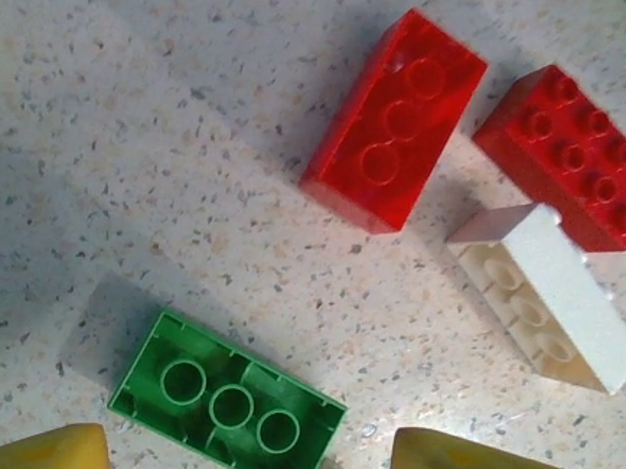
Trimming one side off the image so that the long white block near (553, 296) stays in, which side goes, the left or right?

left

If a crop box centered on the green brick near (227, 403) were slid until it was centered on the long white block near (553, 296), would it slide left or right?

right

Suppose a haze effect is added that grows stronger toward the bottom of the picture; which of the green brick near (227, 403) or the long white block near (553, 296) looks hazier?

the green brick

